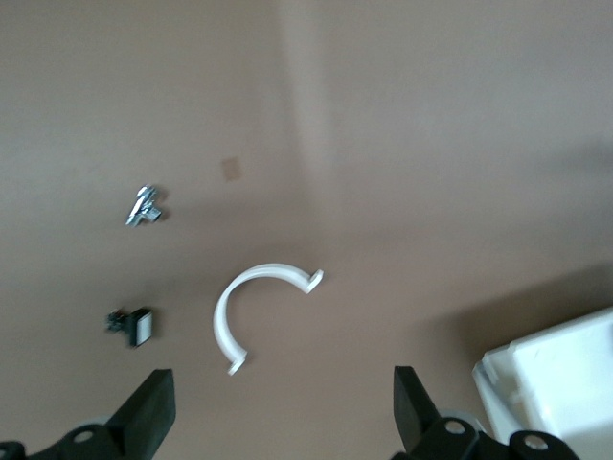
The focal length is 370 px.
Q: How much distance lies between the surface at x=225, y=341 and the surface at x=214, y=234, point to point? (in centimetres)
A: Roughly 16.0 centimetres.
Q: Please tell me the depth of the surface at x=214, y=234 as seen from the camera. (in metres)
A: The depth is 0.529 metres.
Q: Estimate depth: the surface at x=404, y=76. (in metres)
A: Around 0.484 metres.
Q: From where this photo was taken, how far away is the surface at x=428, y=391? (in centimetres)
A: Roughly 57.6 centimetres.
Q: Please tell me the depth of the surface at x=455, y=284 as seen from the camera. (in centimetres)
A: The camera is 54.0 centimetres from the surface at x=455, y=284.
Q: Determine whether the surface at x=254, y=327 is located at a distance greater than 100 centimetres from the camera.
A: No.
